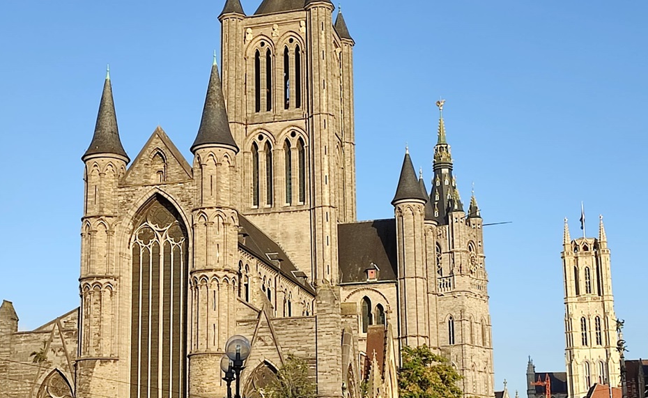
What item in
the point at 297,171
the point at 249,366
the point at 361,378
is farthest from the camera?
the point at 297,171

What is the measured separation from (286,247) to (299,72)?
1280 cm

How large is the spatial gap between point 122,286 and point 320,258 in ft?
67.5

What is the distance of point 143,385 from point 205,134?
509 inches

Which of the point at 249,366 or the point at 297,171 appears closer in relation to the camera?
the point at 249,366

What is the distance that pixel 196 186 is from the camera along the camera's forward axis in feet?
184

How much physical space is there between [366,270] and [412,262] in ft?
11.6

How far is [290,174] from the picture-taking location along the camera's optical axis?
254ft

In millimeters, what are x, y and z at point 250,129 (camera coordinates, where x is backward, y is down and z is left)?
(-78251, -4840, 5158)

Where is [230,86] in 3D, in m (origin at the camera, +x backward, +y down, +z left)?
(-78.56, -7.96, 6.61)

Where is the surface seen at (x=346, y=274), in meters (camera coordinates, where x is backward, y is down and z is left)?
(-78.86, 5.30, -1.59)

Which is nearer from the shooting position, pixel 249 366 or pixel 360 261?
pixel 249 366

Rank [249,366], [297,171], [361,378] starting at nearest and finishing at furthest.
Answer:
[249,366] < [361,378] < [297,171]

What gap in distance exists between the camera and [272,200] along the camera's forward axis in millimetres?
76655

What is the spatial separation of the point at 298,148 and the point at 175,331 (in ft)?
81.7

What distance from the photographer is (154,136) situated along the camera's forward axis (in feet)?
189

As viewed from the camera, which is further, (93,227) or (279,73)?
(279,73)

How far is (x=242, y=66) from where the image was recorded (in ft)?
260

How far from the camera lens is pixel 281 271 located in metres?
66.0

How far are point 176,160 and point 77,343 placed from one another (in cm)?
1045

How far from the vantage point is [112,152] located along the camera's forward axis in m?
57.9

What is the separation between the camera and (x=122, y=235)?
56771 millimetres

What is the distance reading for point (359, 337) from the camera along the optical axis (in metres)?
76.1
